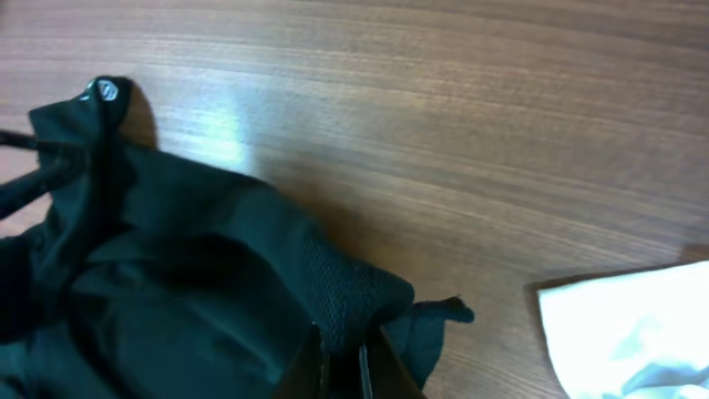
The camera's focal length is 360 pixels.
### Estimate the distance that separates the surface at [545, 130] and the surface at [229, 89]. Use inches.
Roughly 10.4 in.

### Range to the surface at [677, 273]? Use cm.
21.7 cm.

